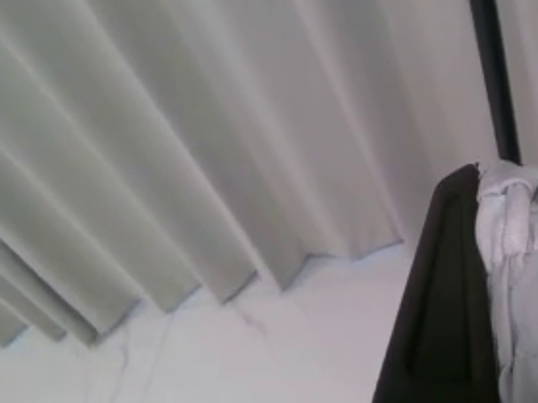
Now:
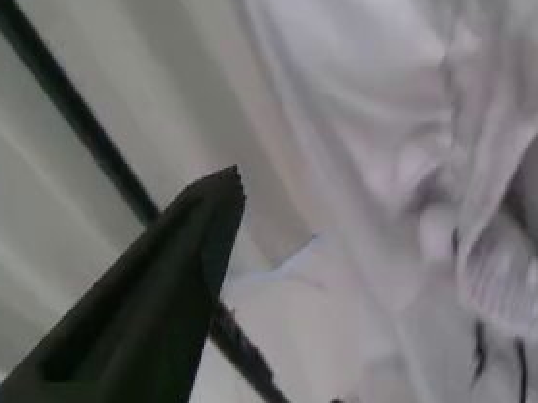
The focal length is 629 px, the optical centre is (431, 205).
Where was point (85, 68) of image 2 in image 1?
[407, 9]
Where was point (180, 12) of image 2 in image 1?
out of view
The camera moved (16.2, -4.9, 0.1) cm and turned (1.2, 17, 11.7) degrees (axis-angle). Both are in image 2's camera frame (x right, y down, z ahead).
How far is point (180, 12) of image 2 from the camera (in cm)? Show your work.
In image 1: out of view, so can't triangulate
Estimated depth ≈ 109.9 cm
